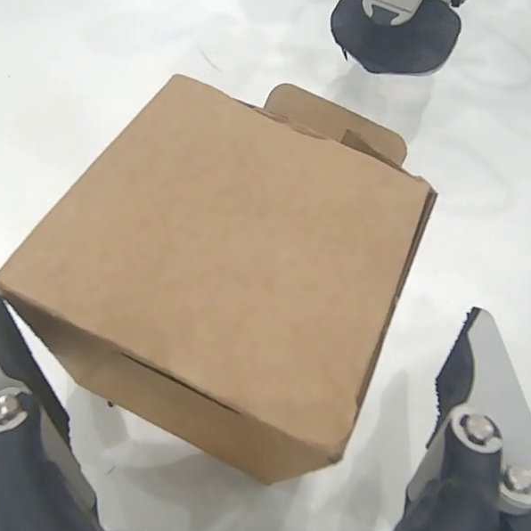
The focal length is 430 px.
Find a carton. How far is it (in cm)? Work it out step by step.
Pixel: (223, 278)
Edge pixels: (81, 176), (384, 338)
Size in the image = √((384 − 81)² + (338 − 176)²) = 344 px
True size ≈ 7.9 cm
Distance from the camera = focal length × true size ÷ size in the image = 430 × 7.9 ÷ 344 = 9.9 cm
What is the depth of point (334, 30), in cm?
21.4
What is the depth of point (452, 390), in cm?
10.2
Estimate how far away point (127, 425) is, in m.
0.155
